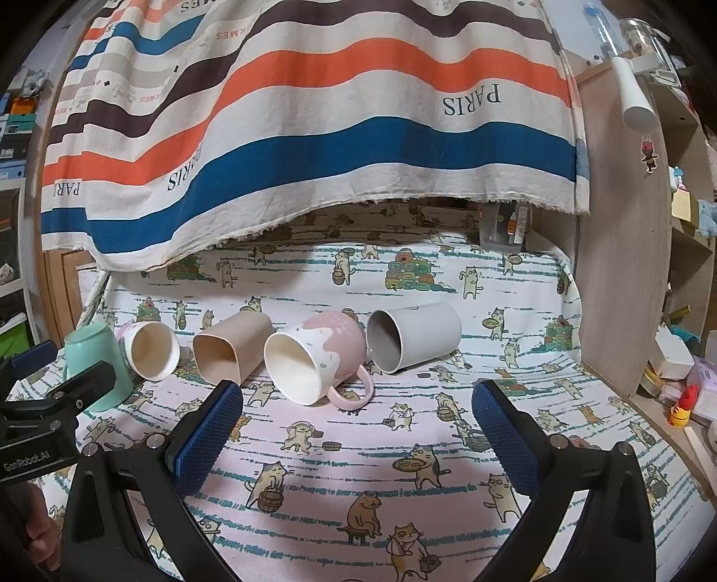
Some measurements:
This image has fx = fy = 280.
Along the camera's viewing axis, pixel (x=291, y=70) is 26.3 centimetres out.
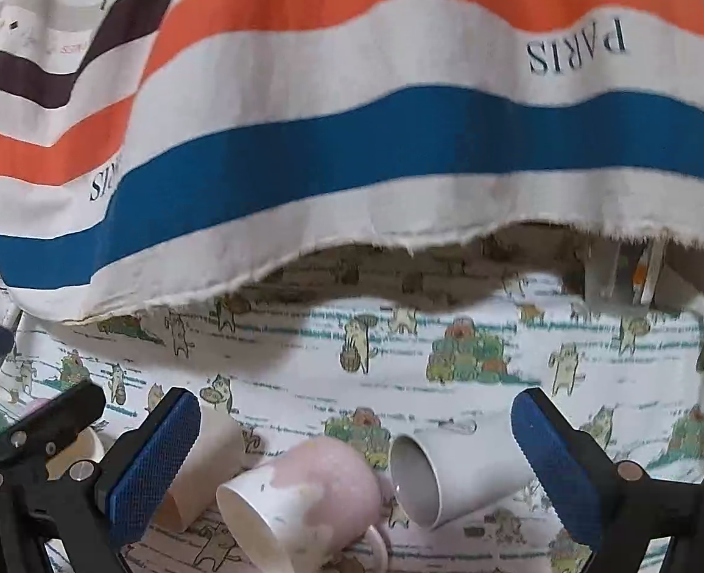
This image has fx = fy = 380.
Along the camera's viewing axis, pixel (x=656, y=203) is 20.6 centimetres out.
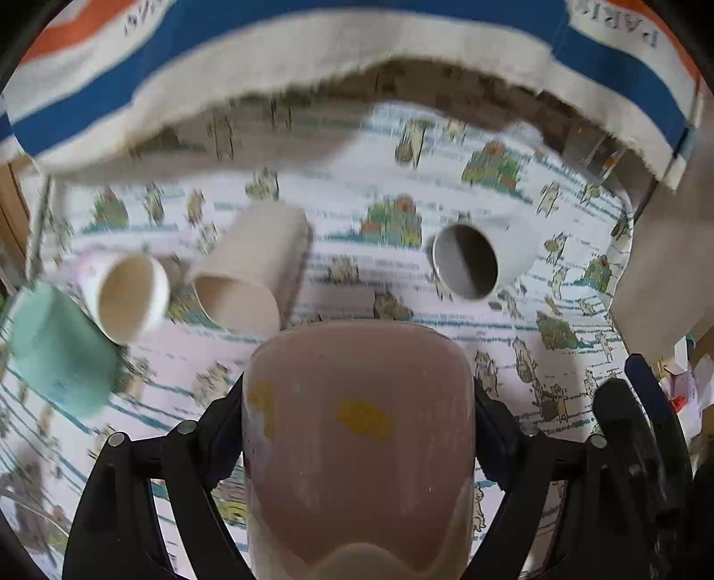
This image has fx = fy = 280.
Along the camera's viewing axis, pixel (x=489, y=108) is 27.8 centimetres out.
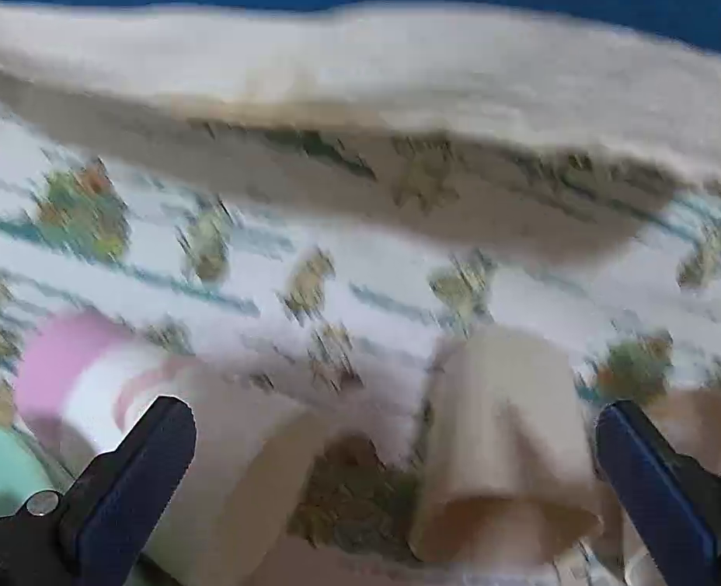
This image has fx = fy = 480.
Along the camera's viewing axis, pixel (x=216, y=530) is 11.4 centimetres out.
